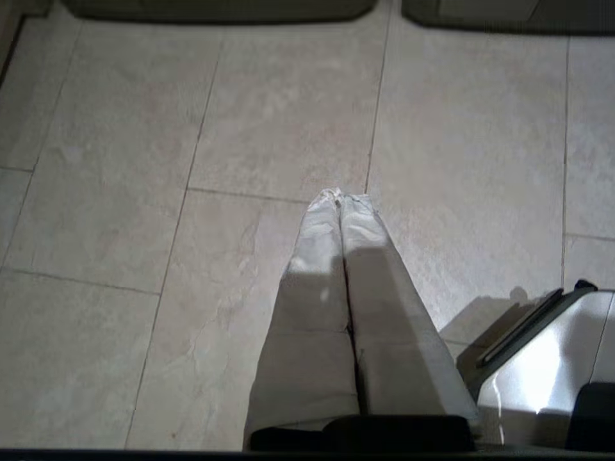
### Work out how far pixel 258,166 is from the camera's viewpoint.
0.817 m

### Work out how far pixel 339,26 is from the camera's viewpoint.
0.867 m

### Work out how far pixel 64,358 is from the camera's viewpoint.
0.772 m

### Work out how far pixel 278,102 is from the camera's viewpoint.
0.847 m

